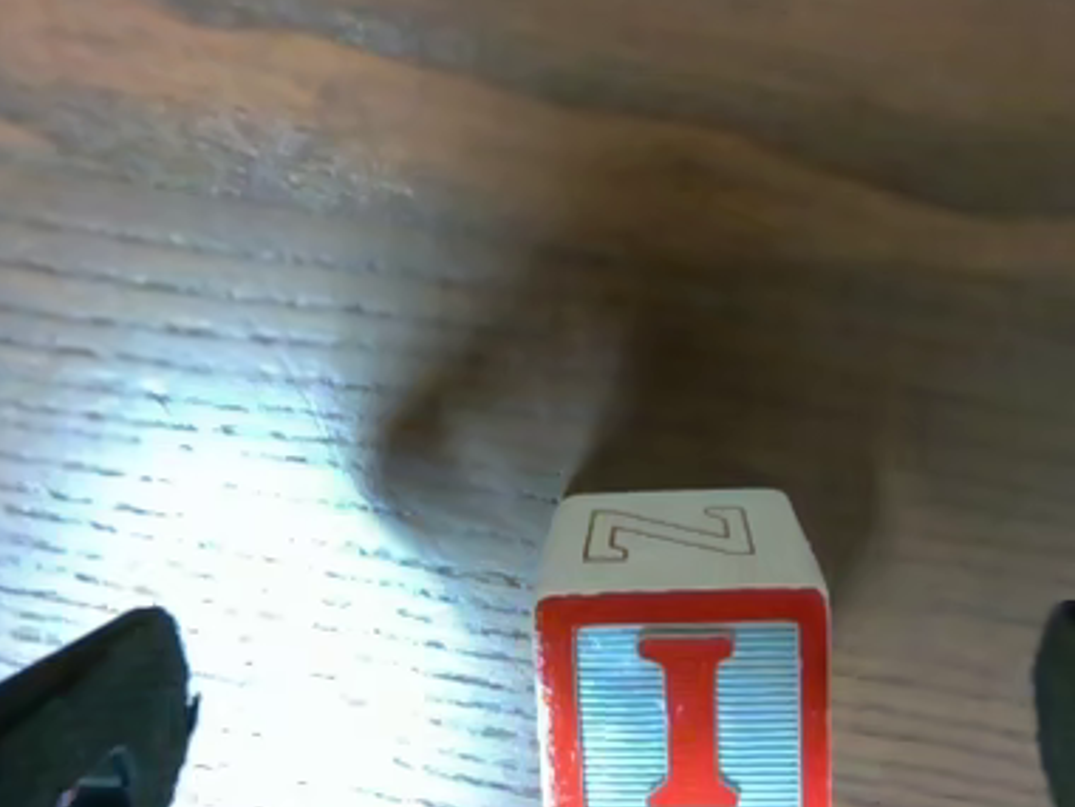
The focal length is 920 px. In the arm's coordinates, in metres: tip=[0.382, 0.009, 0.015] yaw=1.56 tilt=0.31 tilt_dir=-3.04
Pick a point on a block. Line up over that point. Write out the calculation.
Block: pixel (683, 615)
Going straight down, the gripper lands at: (594, 678)
Gap right in the image ≈ 0.009 m
Gap up in the image ≈ 0.008 m
Image right, in the arm's axes = (cos(yaw), sin(yaw)) = (cos(1.56), sin(1.56)) = (0.011, 1.000)
Image up, in the arm's axes = (-sin(yaw), cos(yaw)) = (-1.000, 0.011)
Move = gap right × image right + gap up × image up = 0.009 × (0.011, 1.000) + 0.008 × (-1.000, 0.011) = (-0.008, 0.009) m
New position = tip + move = (0.382, 0.009) + (-0.008, 0.009) = (0.374, 0.018) m
Distance to move = √((-0.008)² + 0.009²) = 0.012 m
Lined up already (within 0.02 m)? 0.012 < 0.02, so yes
